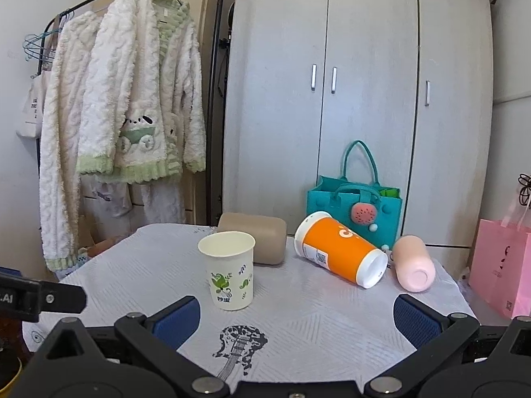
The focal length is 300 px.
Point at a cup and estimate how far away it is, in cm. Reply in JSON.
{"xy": [230, 290], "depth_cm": 34.1}
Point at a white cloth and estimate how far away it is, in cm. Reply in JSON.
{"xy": [326, 328], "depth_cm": 33.7}
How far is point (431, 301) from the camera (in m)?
0.407
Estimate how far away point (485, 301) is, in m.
0.874
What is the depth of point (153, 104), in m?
0.755
